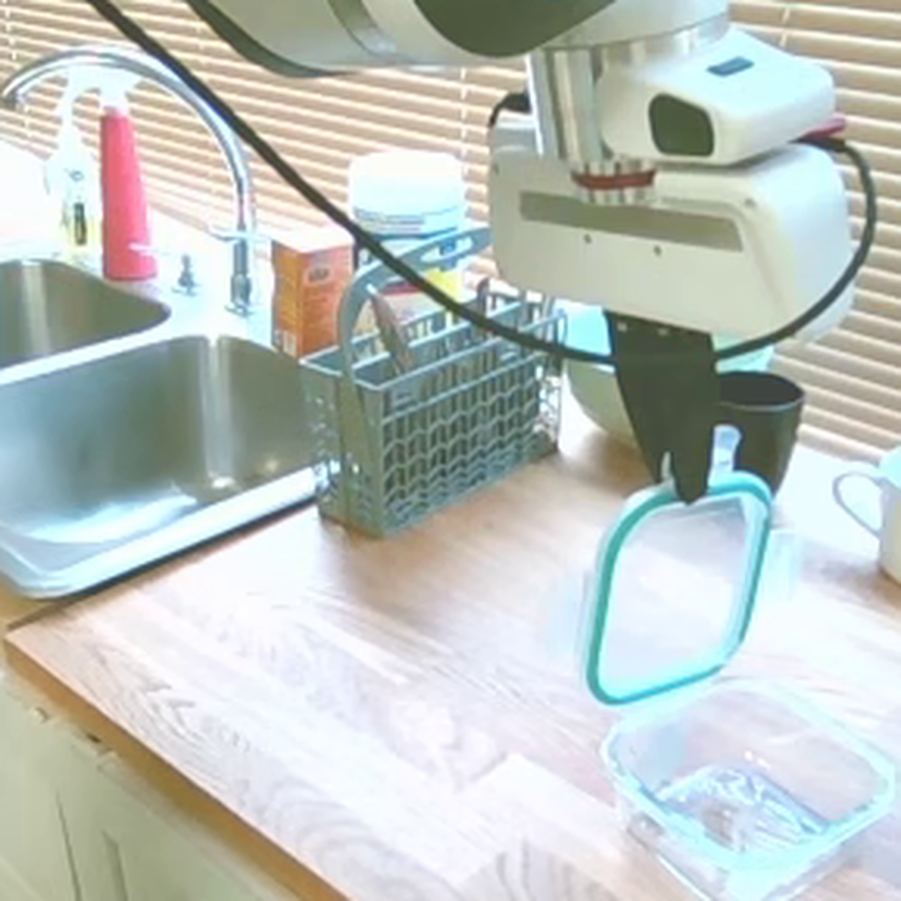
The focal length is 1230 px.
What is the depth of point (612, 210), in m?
0.55
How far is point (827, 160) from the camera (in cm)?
48.1
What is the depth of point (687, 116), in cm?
46.9
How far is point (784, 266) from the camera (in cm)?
48.0
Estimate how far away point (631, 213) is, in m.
0.54
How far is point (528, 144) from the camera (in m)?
0.57
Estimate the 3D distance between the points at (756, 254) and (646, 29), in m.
0.10
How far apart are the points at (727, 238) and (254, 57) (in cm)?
21.1
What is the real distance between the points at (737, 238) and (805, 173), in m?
0.04
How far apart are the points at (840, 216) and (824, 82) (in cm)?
5.1
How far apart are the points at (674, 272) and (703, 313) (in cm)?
2.2
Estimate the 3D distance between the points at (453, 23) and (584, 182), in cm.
13.2
